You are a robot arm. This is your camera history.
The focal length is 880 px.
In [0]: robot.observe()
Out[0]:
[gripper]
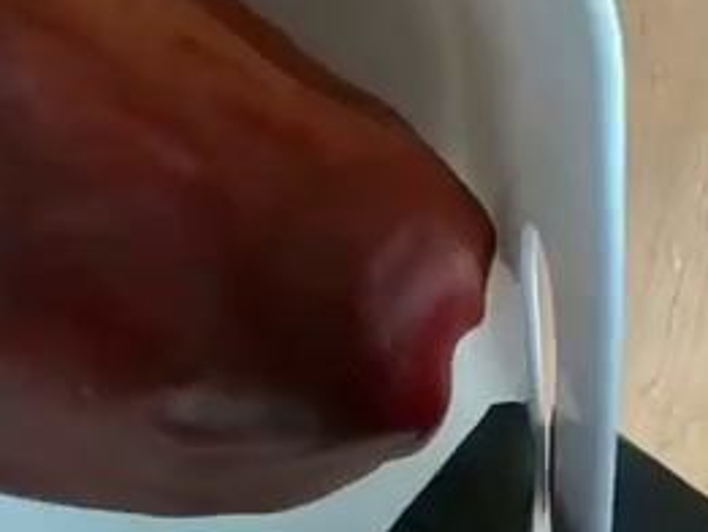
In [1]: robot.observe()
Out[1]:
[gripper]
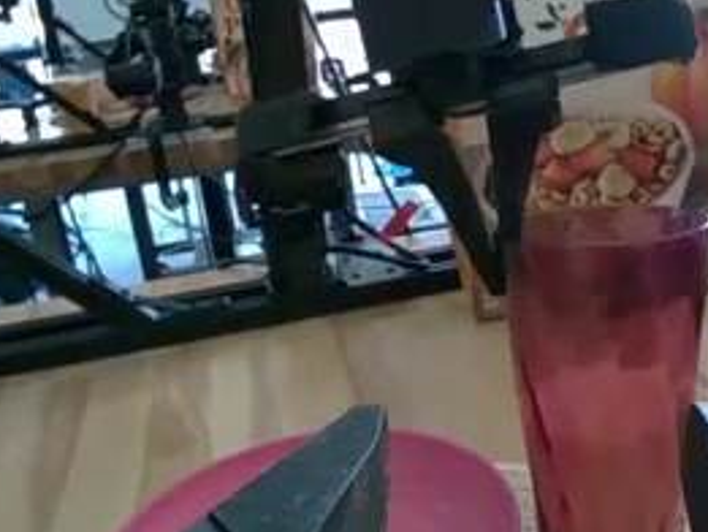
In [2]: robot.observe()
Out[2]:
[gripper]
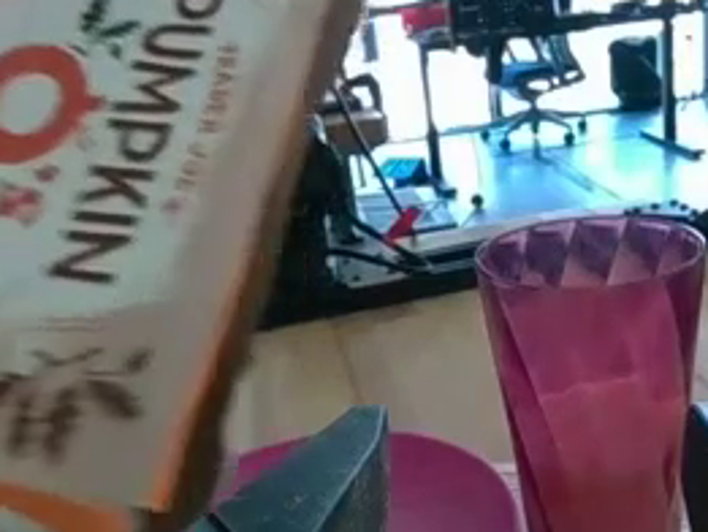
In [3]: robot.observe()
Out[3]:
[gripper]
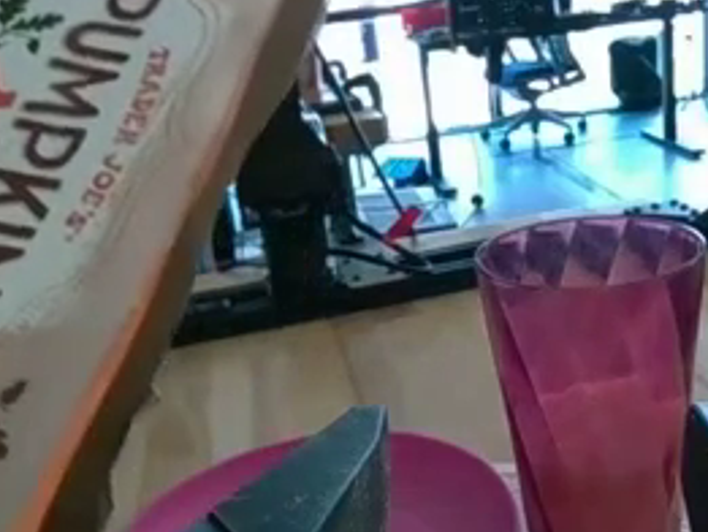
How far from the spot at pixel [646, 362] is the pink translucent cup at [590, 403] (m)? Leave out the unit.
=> 0.027
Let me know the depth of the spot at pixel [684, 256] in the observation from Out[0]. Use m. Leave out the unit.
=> 0.148
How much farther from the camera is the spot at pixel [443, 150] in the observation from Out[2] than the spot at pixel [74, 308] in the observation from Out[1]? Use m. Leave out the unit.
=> 3.654
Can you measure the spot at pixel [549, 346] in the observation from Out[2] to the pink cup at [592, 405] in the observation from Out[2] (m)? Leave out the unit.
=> 0.030
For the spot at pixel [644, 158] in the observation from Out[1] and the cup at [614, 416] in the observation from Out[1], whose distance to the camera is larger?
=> spot at pixel [644, 158] in the observation from Out[1]
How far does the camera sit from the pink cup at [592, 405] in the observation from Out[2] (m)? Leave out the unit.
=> 0.329
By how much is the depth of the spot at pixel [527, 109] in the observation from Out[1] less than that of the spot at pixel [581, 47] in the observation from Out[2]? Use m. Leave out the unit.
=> 4.220
